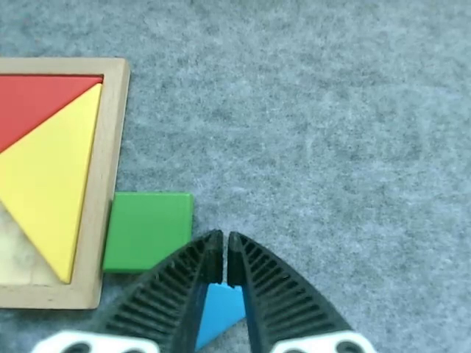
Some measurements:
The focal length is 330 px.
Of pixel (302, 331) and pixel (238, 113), pixel (238, 113) is lower.
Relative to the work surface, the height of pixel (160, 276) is 5 centimeters.
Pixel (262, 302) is 6 centimeters above the work surface.
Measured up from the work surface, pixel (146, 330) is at 7 centimeters.
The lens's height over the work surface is 15 centimeters.
